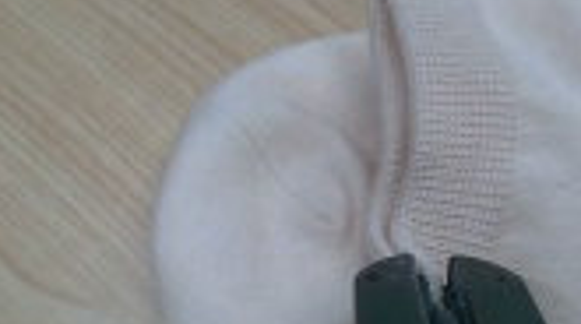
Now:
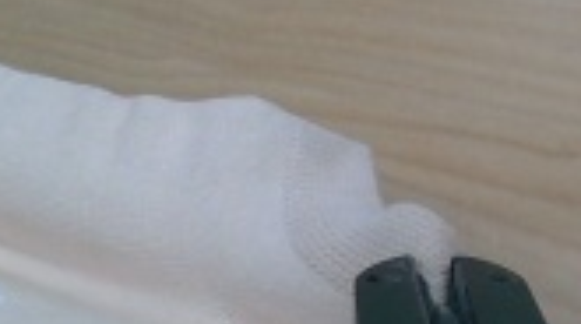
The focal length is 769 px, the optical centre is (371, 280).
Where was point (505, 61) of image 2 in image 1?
out of view
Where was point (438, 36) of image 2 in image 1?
out of view
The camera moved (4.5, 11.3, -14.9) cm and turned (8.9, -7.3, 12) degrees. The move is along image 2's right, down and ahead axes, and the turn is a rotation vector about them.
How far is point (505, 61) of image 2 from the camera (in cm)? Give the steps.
In image 1: out of view, so can't triangulate
Depth ~ 23.2 cm
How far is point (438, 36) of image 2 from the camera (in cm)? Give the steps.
In image 1: out of view, so can't triangulate
Depth ~ 24.8 cm
